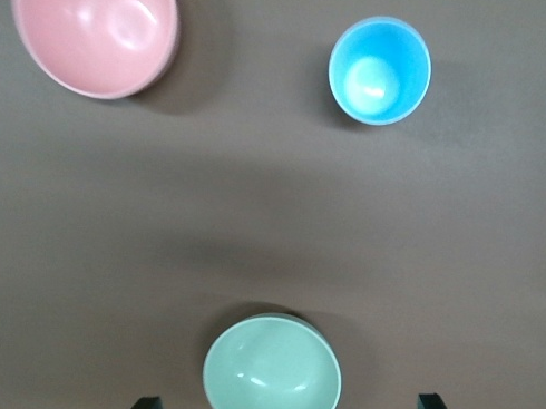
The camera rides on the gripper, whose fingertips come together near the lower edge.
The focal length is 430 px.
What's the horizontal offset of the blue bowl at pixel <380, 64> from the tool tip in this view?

6.7 cm right

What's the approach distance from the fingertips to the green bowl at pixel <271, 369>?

28.7 cm

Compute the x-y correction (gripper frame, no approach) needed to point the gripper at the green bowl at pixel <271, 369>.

3.9 cm left, then 10.9 cm down

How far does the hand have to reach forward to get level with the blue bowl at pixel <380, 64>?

24.7 cm

